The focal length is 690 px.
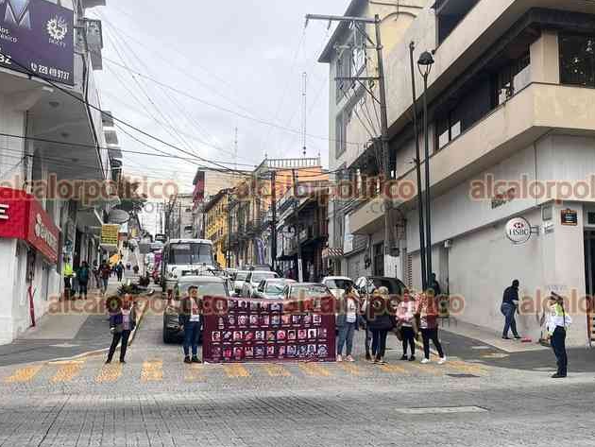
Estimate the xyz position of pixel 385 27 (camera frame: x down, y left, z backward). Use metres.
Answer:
(-10.94, -4.94, -38.45)

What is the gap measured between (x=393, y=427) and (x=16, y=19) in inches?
601

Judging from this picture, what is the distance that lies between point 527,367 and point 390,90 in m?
17.7

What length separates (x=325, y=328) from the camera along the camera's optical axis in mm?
16900

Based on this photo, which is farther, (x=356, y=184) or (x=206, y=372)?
(x=356, y=184)

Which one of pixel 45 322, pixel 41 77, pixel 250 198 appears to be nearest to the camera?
pixel 41 77

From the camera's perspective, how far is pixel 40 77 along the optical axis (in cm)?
1866

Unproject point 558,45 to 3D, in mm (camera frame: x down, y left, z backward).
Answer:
(-5123, -7535, -19828)

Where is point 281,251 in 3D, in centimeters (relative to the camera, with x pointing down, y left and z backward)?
(252, 139, -6112)

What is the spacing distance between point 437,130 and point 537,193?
9.49 meters

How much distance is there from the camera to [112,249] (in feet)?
196

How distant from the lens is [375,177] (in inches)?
1455

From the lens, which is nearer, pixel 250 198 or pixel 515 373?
pixel 515 373

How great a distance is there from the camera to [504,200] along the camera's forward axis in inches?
862

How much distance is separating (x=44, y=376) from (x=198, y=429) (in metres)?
6.78

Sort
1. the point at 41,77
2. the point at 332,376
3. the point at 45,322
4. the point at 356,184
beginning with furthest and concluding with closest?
the point at 356,184
the point at 45,322
the point at 41,77
the point at 332,376

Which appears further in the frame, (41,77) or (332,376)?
(41,77)

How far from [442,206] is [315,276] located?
27.3 m

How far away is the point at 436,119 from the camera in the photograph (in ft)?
93.7

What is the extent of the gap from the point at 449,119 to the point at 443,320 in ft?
26.3

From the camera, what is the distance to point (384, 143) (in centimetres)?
2650

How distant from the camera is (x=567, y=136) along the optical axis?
64.1 feet

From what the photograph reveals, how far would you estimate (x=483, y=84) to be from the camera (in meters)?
24.2
